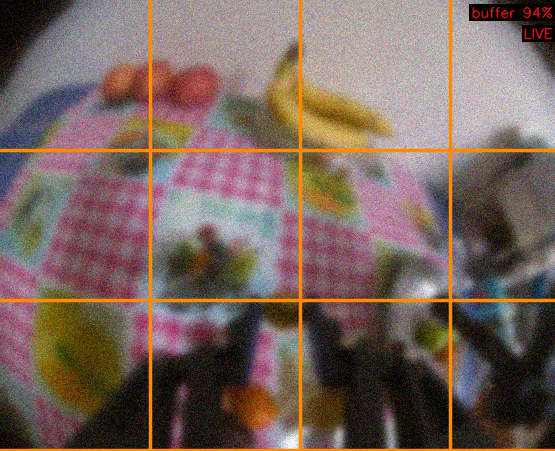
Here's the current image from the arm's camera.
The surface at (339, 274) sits 22.7 cm from the camera.
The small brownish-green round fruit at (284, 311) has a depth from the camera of 11.4 cm.
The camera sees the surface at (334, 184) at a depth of 29.2 cm.
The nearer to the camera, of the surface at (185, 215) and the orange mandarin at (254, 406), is the orange mandarin at (254, 406).
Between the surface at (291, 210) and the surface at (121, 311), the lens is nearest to the surface at (121, 311).
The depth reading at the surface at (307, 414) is 15.2 cm.
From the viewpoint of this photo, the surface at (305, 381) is 16.8 cm away.
